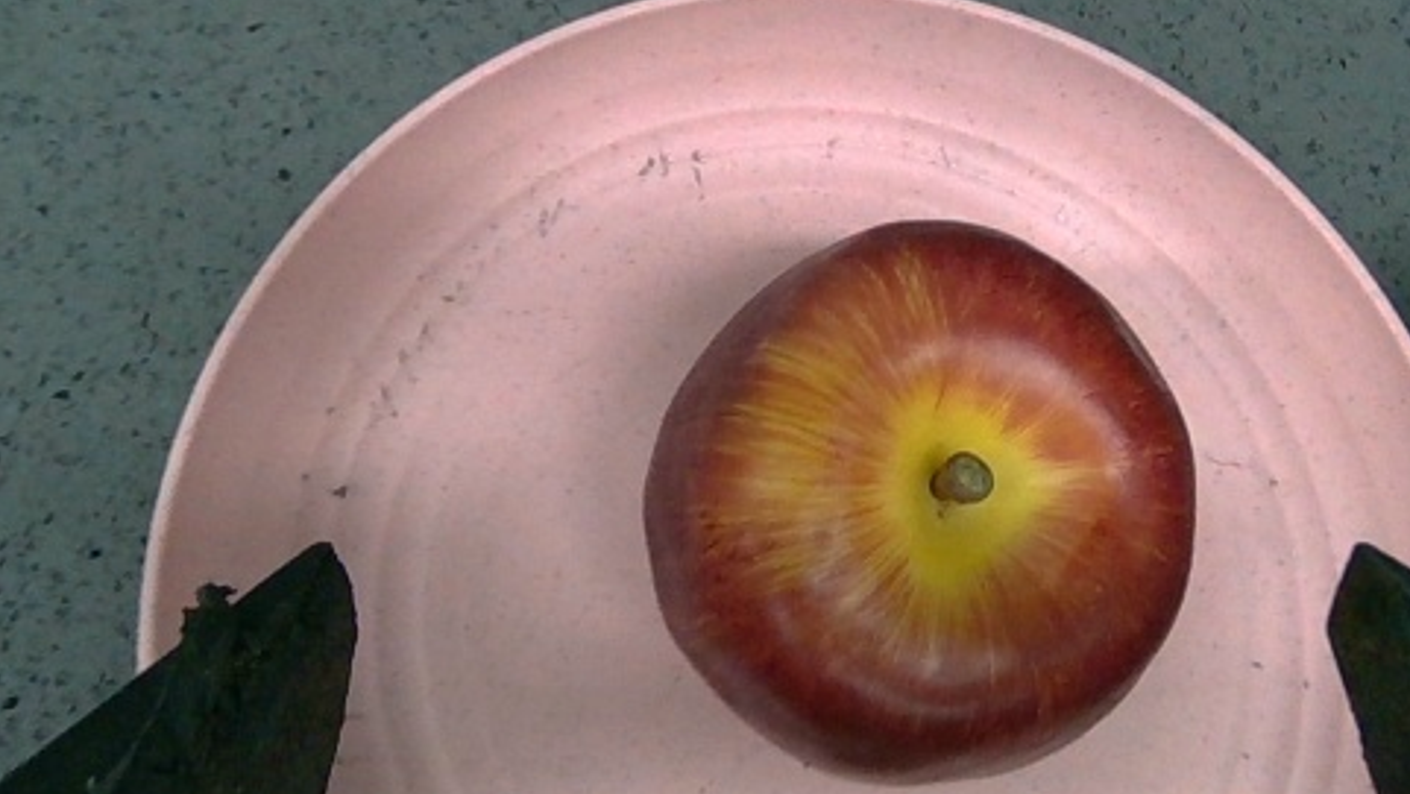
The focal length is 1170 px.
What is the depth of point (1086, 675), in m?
0.15
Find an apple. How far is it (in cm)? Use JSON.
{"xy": [918, 490], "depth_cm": 15.1}
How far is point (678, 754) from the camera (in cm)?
20.4
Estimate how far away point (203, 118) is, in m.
0.24
